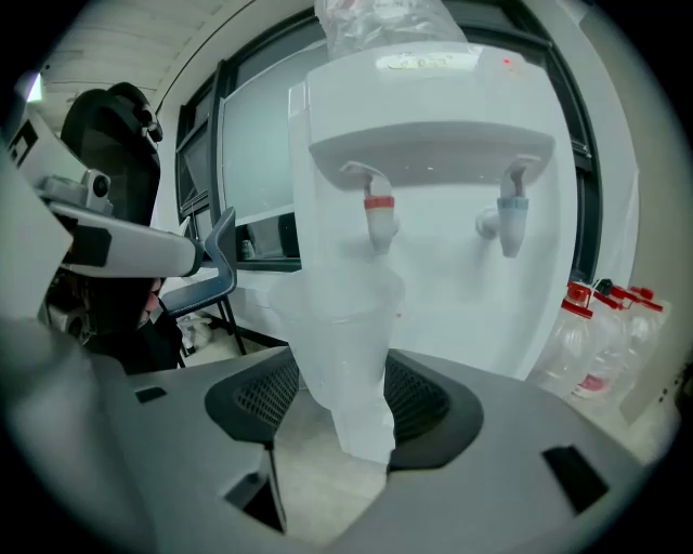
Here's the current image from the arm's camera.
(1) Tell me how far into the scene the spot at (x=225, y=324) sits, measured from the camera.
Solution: 0.977 m.
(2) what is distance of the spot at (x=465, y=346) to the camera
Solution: 0.169 m.
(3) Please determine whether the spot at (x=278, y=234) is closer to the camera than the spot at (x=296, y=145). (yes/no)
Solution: No.
